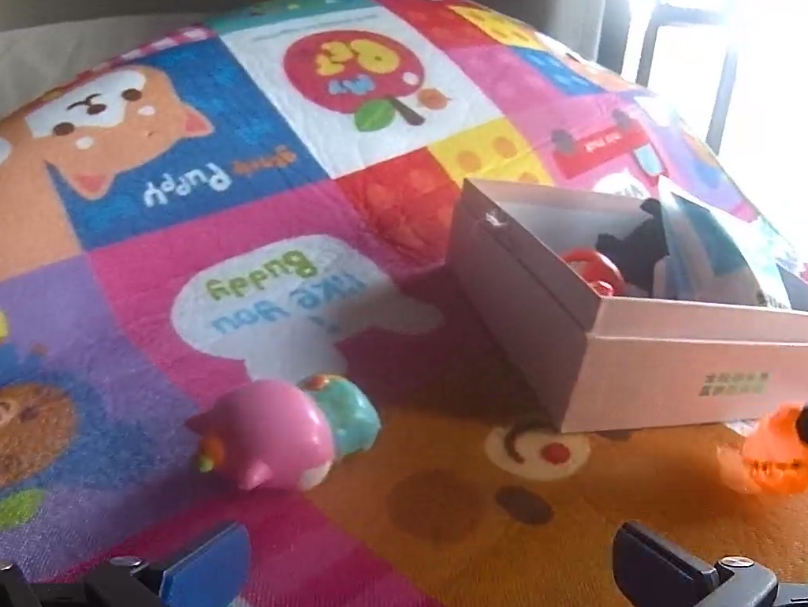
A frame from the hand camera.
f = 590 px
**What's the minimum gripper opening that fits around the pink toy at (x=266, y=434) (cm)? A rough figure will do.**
5 centimetres

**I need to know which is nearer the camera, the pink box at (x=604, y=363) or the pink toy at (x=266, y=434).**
the pink toy

